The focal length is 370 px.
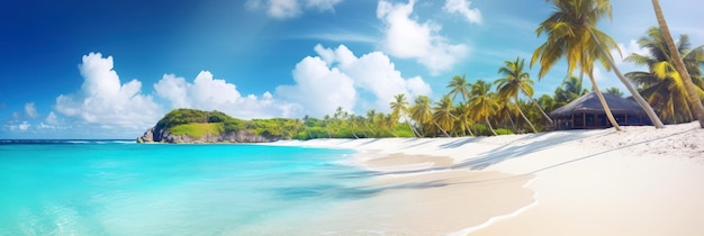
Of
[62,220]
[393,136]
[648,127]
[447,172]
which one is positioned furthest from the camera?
[393,136]

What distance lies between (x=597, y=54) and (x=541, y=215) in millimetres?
15732

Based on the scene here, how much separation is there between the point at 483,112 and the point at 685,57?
53.0ft

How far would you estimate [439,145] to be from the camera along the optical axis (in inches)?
1431

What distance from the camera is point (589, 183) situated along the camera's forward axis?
795 centimetres

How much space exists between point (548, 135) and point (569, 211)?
64.9 ft

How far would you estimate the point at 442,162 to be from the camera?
19.9 m

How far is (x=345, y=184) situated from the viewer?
40.1ft

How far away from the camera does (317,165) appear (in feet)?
72.7

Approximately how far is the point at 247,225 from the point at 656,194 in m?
7.10

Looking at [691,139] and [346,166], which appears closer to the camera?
[691,139]

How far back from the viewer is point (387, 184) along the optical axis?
37.4 feet

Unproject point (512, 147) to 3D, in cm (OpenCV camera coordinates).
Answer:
(883, 164, 2048)

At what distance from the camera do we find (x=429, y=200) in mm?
8031

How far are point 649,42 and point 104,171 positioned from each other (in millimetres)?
37676

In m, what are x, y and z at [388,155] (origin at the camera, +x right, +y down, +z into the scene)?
(3.18, 3.27, 32.28)

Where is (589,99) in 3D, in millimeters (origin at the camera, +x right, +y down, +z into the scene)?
(18422, -1437, 28781)

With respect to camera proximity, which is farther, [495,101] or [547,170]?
[495,101]

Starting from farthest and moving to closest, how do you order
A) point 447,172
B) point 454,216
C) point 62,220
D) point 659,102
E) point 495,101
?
point 495,101 → point 659,102 → point 447,172 → point 62,220 → point 454,216

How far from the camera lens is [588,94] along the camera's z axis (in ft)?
97.7

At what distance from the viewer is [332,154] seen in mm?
38438

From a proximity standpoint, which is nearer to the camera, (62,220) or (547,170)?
(62,220)

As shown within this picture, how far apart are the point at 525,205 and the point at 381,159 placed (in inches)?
822
